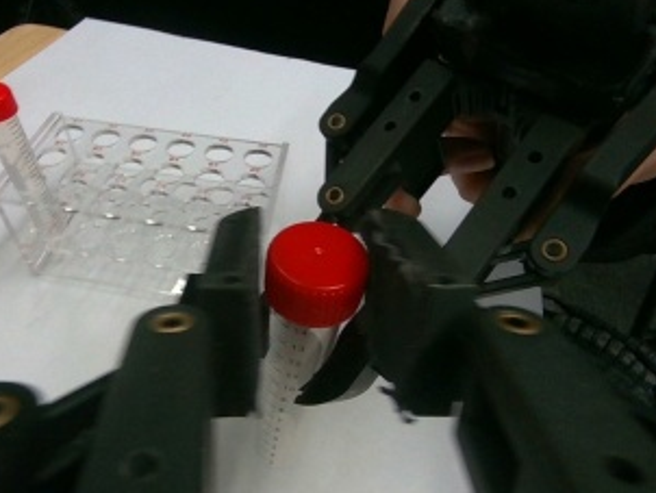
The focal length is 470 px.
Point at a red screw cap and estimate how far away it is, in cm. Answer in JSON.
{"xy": [318, 257], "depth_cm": 8.8}
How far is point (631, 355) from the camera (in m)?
0.315
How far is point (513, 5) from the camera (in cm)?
11.6
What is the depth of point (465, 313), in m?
0.072
